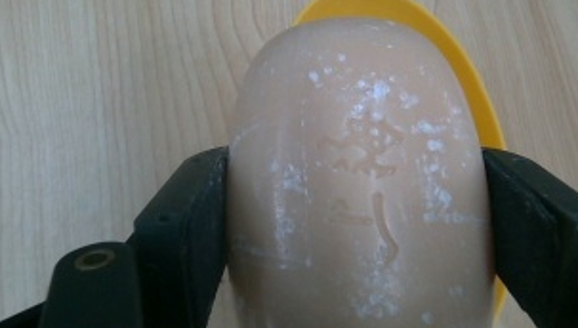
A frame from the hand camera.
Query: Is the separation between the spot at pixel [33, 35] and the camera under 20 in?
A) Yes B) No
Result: A)
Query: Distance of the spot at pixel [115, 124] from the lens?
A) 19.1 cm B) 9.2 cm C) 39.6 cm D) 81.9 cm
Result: A)
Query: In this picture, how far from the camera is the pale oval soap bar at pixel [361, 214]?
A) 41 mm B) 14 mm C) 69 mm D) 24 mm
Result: C)
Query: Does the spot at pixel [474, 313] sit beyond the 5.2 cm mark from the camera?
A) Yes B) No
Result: A)
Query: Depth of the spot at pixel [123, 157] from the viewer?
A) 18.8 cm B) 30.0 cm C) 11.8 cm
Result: A)
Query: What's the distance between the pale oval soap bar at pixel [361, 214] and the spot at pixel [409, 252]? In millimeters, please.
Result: 10 mm
